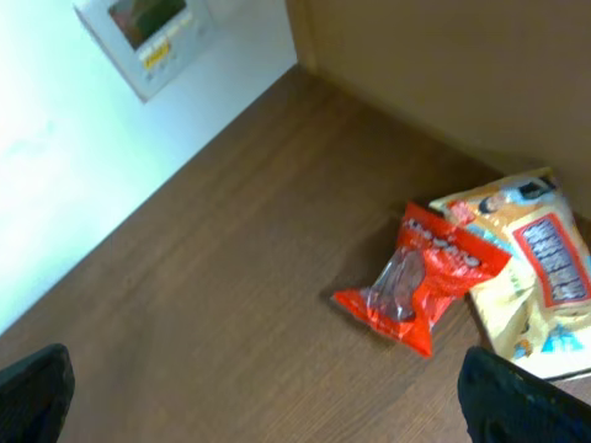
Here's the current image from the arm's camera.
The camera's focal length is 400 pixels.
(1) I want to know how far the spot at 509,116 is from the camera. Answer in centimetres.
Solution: 42.5 cm
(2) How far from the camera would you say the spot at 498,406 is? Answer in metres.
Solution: 0.083 m
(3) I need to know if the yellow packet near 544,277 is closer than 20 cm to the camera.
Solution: No
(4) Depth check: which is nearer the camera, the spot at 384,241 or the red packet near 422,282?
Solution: The red packet near 422,282
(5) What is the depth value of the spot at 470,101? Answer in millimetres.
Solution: 449 mm
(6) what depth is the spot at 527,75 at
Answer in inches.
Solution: 14.9 in
